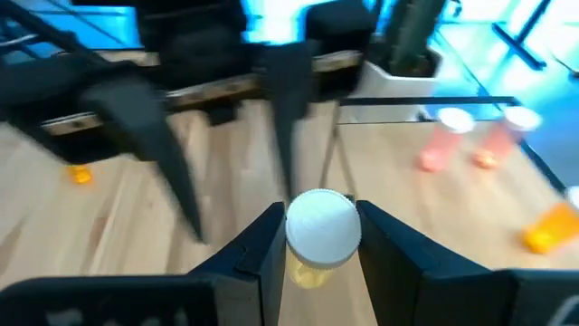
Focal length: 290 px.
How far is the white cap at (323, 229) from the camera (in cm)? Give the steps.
Real size ≈ 2.6 cm
Edges: (323, 189), (323, 268)
Size in pixels = 268 - 189 = 79 px
Depth = focal length · real size / size in pixels = 290 · 2.6 / 79 = 9.5 cm
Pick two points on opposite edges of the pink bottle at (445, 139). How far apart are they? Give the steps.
Real size ≈ 6.5 cm
Edges: (430, 171), (460, 109)
Size in pixels = √((460 - 430)² + (171 - 109)²) = 69 px
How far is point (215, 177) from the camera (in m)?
0.45
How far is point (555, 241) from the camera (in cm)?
23.1
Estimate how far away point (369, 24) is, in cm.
16.0
